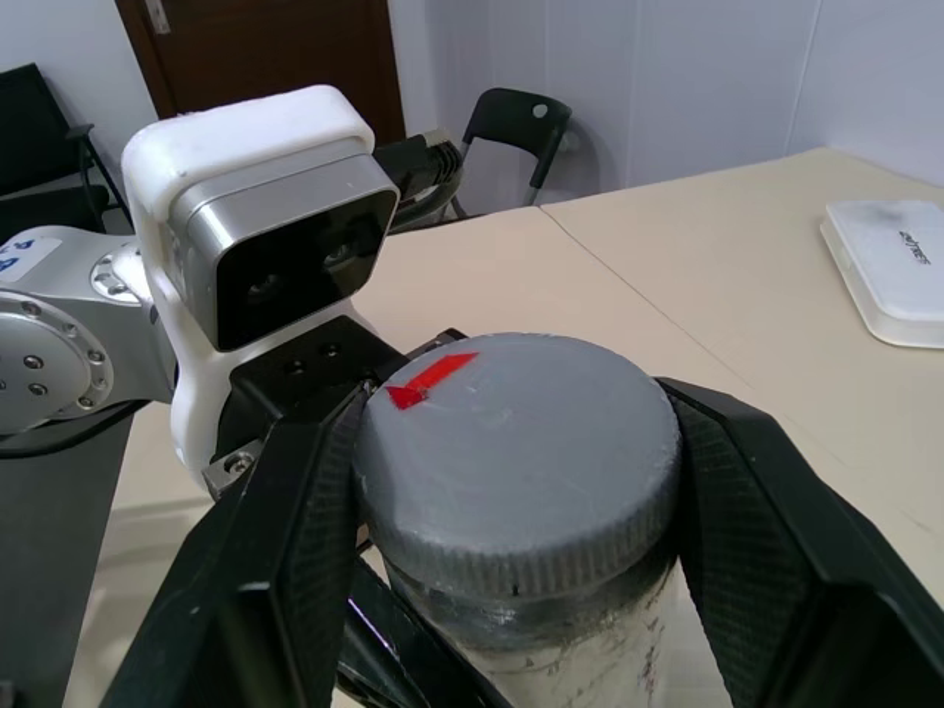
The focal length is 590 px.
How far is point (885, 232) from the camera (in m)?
0.466
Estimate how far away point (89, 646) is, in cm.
26.6
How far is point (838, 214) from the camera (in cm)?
50.2
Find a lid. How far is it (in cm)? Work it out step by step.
Pixel: (522, 478)
Edges: (356, 466), (677, 466)
Size in the image = 677 - 356 = 321 px
True size ≈ 4.5 cm
Depth = focal length * true size / size in the image = 590 * 4.5 / 321 = 8.3 cm
